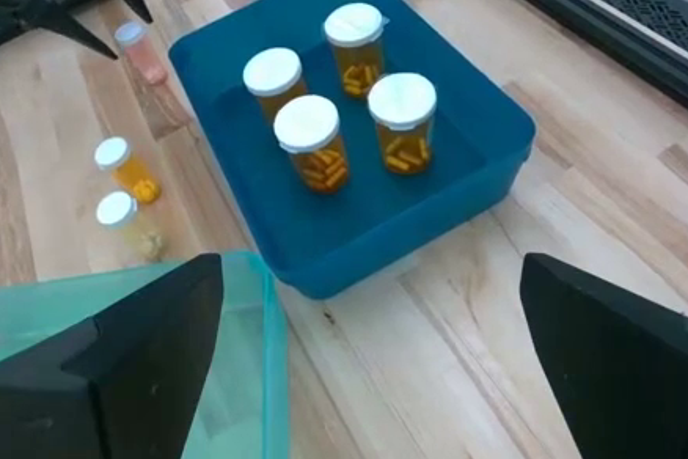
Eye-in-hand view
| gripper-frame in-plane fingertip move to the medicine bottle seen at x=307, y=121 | Left 0.8 inches, then down 1.0 inches. |
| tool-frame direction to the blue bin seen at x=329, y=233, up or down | Down. |
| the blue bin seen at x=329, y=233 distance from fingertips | 10.6 inches. |
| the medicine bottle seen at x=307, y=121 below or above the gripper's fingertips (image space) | Above. |
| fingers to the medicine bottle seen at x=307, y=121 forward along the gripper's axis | 9.8 inches. |
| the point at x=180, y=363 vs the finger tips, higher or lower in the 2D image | Lower. |
